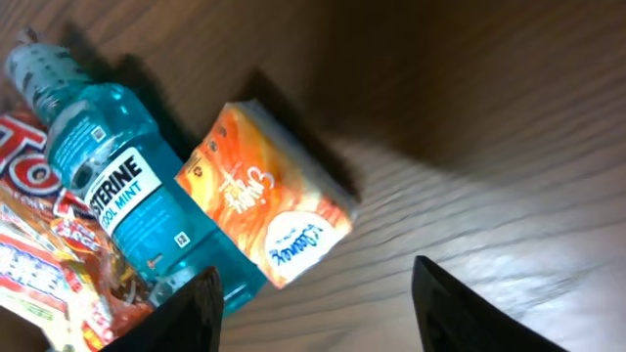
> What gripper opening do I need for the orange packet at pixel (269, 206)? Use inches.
Around 2.7 in, I'd say.
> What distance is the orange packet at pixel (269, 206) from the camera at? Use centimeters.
About 13.0 cm.
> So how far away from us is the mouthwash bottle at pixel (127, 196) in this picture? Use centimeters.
About 15.2 cm from the camera.
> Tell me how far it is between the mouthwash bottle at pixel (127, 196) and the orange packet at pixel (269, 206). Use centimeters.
I get 7.5 cm.
